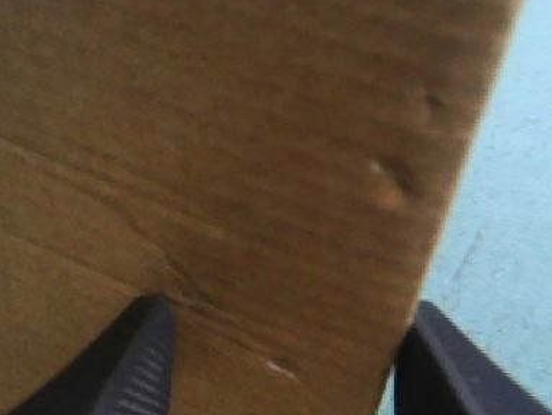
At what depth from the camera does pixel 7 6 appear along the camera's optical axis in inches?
3.58

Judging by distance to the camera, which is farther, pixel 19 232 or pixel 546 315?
pixel 546 315

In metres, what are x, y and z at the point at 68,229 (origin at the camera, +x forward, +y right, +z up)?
(0.115, -0.033, -0.004)

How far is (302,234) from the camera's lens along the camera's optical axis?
9.8 centimetres

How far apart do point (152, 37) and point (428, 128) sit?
35 mm

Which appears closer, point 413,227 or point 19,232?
point 413,227

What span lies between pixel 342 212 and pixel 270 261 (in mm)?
16

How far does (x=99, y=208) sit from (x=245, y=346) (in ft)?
0.106

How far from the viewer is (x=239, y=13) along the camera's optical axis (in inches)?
3.16

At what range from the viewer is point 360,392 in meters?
0.115

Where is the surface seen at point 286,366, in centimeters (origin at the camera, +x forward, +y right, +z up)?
(11.7, 0.2, -2.5)

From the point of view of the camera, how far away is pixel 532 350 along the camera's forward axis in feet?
0.791

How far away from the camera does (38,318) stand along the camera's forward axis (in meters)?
0.136

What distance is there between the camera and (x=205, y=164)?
3.80 inches

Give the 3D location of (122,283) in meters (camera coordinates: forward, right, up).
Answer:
(0.119, -0.025, -0.012)

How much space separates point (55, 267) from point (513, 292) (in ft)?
0.589

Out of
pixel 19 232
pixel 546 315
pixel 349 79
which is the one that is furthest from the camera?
pixel 546 315

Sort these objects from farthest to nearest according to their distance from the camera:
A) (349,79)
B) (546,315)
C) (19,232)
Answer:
(546,315) → (19,232) → (349,79)

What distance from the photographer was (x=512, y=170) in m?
0.294

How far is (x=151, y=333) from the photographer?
0.346 feet

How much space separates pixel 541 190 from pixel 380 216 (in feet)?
0.715

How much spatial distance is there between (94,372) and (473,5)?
6.4cm

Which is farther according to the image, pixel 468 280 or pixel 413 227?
pixel 468 280
